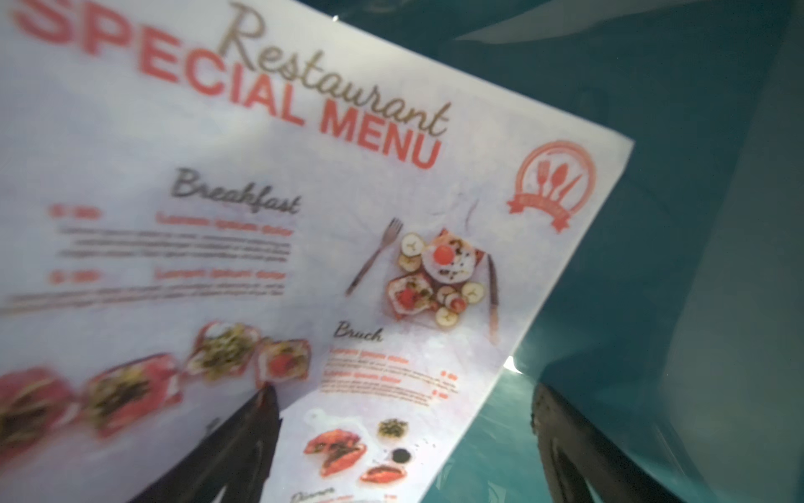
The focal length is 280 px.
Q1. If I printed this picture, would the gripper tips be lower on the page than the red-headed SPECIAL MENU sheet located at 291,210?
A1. yes

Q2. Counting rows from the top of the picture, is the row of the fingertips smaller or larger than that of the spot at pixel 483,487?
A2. smaller

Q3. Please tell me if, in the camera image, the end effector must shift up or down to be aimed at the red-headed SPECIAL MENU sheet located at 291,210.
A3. up

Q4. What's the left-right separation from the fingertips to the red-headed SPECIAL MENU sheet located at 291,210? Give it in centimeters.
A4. left: 3.4 cm

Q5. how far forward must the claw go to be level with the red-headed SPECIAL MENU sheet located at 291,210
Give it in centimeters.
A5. 1.6 cm

